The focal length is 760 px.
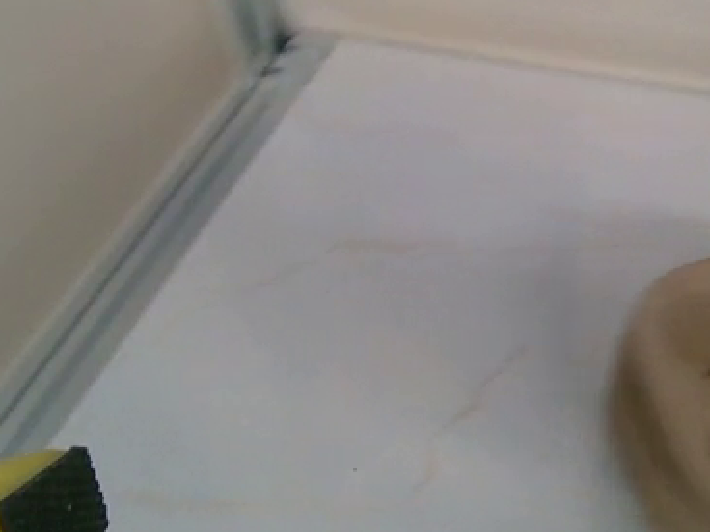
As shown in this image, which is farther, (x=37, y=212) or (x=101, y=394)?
(x=37, y=212)

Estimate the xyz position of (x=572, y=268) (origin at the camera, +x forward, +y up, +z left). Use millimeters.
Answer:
(410, -2, -120)

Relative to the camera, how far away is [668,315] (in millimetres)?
269

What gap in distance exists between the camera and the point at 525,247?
16.68 inches

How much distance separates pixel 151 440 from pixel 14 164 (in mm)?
178

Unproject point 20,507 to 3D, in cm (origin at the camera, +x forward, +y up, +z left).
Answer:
(8.8, -2.6, 3.5)

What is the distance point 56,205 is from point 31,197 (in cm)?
2.0

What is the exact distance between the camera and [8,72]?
16.81 inches

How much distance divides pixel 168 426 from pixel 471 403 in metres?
0.148

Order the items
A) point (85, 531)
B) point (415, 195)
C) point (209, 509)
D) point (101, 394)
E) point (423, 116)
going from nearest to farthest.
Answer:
point (85, 531) < point (209, 509) < point (101, 394) < point (415, 195) < point (423, 116)

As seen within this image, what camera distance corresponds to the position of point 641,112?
18.82 inches

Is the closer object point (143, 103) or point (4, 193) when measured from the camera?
point (4, 193)

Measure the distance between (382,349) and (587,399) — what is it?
10.6cm

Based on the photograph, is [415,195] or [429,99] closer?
[415,195]

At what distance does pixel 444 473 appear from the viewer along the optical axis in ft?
1.154

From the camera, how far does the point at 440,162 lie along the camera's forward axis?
1.563 ft

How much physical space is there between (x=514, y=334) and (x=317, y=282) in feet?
0.375

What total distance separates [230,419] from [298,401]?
3.3cm

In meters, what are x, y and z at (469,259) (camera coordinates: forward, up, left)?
(0.425, 0.004, -0.065)

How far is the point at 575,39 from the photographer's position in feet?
1.690

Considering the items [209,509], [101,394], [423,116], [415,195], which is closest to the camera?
[209,509]

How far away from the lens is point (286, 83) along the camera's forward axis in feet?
1.865

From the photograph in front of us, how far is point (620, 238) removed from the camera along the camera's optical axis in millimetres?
418
